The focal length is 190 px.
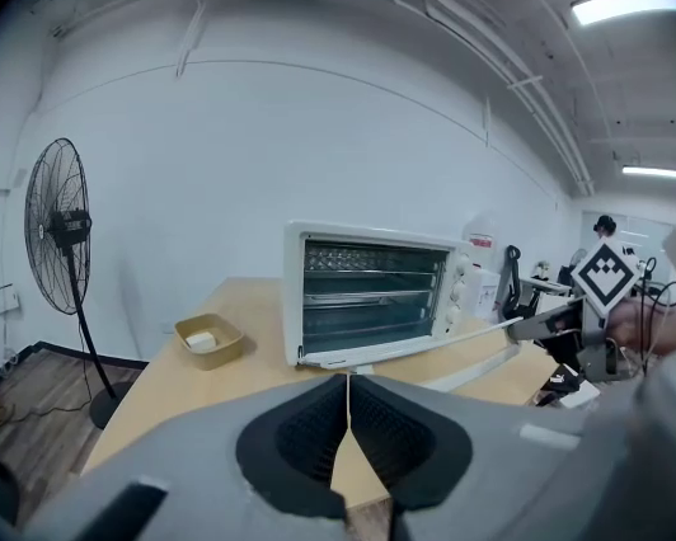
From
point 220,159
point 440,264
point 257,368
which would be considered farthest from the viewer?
point 220,159

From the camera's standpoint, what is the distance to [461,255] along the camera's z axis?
39.4cm

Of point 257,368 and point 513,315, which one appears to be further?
point 513,315

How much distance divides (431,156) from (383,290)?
57.39 inches

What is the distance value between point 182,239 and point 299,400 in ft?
4.11

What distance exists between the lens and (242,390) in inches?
10.57

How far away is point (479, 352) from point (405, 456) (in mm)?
512

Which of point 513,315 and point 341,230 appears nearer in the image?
point 341,230

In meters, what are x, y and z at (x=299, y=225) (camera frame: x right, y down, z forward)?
(-0.057, -0.066, 0.277)

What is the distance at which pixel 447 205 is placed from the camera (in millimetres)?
1416

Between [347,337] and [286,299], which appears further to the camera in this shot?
[347,337]

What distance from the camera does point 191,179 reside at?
35.25 inches

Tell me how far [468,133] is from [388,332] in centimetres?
206.1

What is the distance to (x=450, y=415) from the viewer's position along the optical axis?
5.6 cm

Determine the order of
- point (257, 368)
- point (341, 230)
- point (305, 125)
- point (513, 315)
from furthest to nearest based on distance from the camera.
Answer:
point (513, 315) > point (305, 125) > point (257, 368) > point (341, 230)

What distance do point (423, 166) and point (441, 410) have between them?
1.62 metres

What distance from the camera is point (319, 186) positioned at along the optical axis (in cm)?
111.1

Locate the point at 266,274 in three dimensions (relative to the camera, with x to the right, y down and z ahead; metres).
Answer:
(-0.429, 0.024, 1.113)

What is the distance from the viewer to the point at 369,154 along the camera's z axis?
3.811 feet

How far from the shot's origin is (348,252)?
0.35 m

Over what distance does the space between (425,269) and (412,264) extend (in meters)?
0.04

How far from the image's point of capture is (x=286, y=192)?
3.487ft

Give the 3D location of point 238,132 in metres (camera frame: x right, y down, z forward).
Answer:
(-0.578, -0.802, 0.921)
